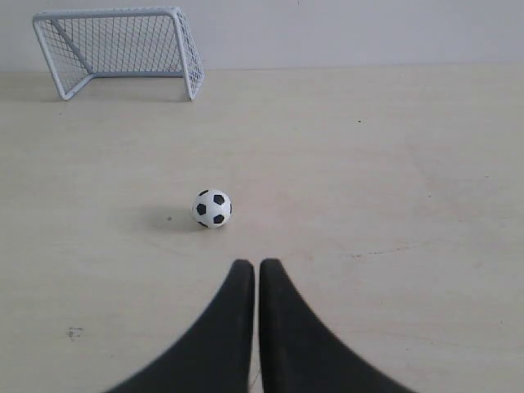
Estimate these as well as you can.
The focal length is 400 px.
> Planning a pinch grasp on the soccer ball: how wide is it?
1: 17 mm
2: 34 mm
2
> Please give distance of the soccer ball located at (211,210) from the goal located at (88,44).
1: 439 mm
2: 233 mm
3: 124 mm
1
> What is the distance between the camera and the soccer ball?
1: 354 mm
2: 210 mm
1
